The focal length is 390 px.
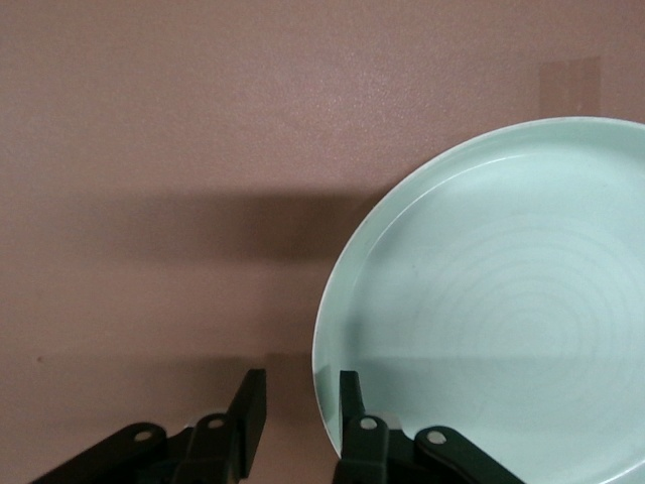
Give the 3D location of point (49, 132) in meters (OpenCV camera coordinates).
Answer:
(-0.112, -0.046, 0.157)

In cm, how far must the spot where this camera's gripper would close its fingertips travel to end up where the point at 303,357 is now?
1.6

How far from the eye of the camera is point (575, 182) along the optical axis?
14.9 centimetres

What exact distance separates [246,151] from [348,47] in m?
0.056

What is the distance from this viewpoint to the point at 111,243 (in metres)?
0.165

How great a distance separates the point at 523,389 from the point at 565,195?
3.35 inches

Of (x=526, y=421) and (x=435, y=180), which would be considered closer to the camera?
(x=435, y=180)

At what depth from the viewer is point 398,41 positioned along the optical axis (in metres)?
0.147

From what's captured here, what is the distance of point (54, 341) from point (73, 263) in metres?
0.038

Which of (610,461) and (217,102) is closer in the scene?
(217,102)

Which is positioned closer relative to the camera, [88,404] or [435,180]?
[435,180]

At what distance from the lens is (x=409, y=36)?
0.481 ft

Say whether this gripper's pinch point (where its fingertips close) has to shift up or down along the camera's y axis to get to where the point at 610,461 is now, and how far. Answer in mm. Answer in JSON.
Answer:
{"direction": "down", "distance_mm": 34}

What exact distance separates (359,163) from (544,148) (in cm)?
7.0

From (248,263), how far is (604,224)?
14.4 cm

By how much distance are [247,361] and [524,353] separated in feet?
0.395

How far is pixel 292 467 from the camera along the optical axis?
0.183 metres

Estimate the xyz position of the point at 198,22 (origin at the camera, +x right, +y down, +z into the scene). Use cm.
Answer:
(-4.9, -8.5, 14.8)

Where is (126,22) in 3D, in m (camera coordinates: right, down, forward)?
(-0.076, -0.086, 0.149)

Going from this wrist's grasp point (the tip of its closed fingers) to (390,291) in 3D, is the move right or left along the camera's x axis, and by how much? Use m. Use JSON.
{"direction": "right", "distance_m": 0.037}

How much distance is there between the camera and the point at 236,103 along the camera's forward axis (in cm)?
15.3

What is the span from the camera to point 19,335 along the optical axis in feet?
0.573

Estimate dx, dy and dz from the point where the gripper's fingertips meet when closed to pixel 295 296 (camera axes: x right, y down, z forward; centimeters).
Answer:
(-0.2, -4.1, 0.3)

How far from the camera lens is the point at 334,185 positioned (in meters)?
0.158

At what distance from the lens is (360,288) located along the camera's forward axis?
0.525 feet
